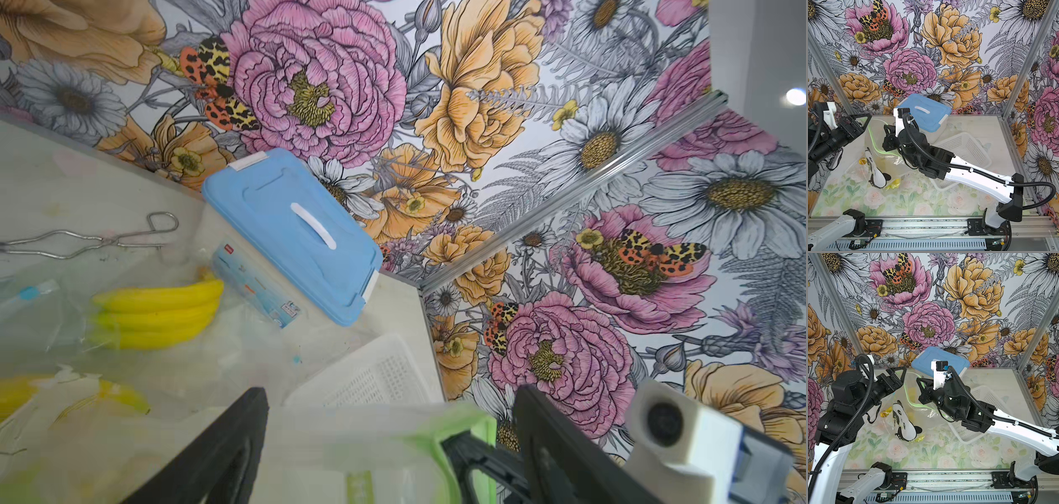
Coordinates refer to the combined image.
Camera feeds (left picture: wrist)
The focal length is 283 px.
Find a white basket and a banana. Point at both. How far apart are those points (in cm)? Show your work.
White basket: at (375, 375), depth: about 69.9 cm
Banana: at (157, 315), depth: about 40.4 cm
Offset across the image: about 35.8 cm
Depth offset = 69.9 - 40.4 = 29.5 cm
Distance = sqrt(offset across the image^2 + depth offset^2) = sqrt(35.8^2 + 29.5^2) = 46.4 cm
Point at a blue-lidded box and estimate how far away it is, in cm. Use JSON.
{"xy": [291, 236], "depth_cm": 49.7}
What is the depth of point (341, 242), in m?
0.59
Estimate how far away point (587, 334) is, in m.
0.73
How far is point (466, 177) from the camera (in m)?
0.77
